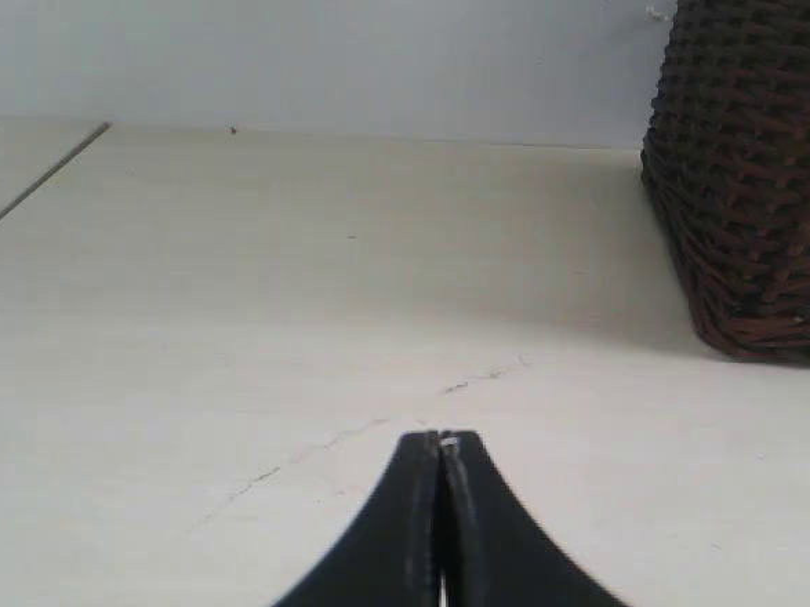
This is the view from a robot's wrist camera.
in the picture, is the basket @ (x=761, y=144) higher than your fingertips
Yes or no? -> yes
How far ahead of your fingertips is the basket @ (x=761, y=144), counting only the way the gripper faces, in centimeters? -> 27.8
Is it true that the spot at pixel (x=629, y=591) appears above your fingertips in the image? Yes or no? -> no
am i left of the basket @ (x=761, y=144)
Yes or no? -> yes
